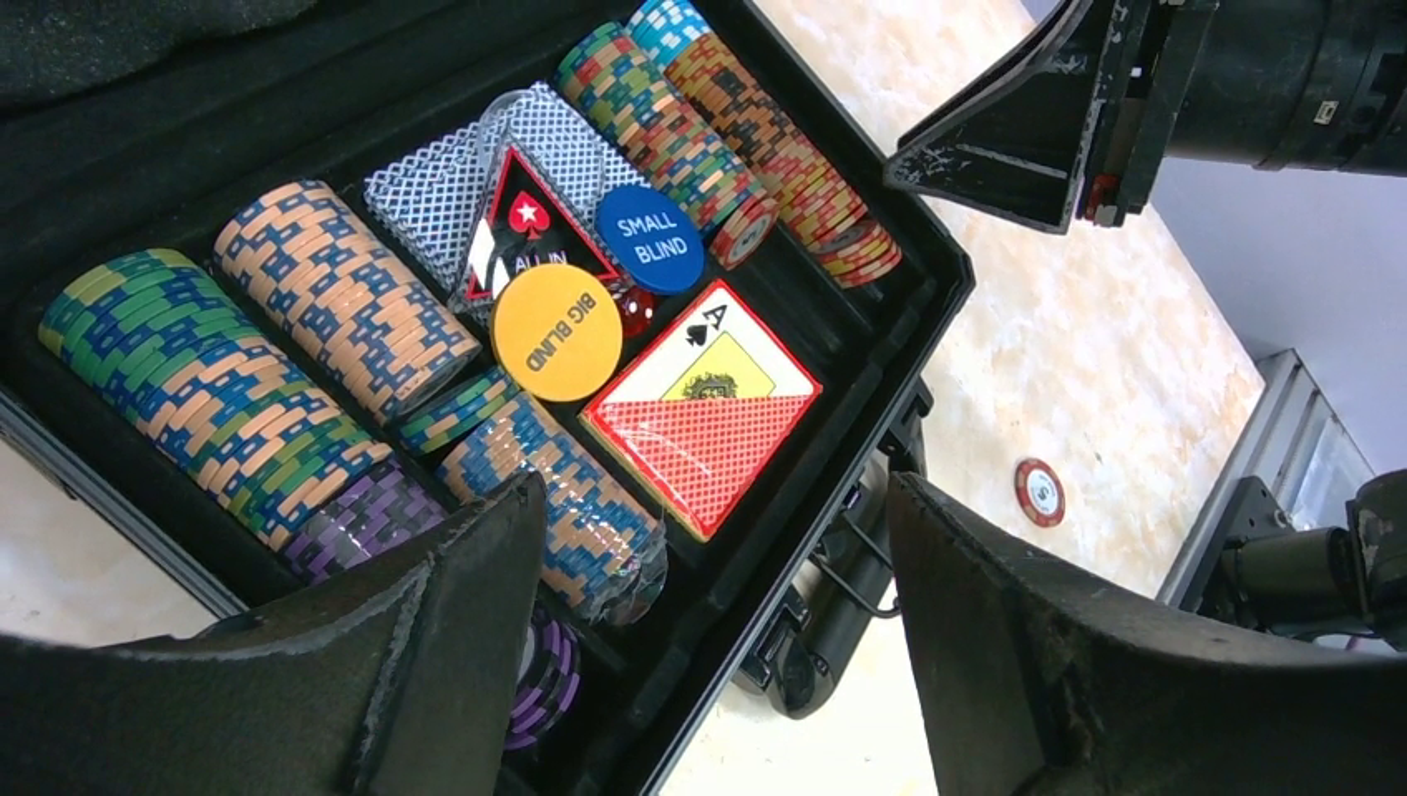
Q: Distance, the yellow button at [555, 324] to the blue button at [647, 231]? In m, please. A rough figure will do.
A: As the crow flies, the yellow button at [555, 324] to the blue button at [647, 231] is 0.06 meters.
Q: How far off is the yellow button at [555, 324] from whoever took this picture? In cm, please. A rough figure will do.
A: The camera sees the yellow button at [555, 324] at a depth of 24 centimeters.
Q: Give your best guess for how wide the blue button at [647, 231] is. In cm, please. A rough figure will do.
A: To fit around the blue button at [647, 231], the fingers should spread 5 centimeters.
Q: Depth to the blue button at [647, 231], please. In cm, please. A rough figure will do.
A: The estimated depth of the blue button at [647, 231] from the camera is 28 centimeters.
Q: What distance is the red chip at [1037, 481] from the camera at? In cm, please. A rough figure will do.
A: The red chip at [1037, 481] is at a depth of 41 centimeters.
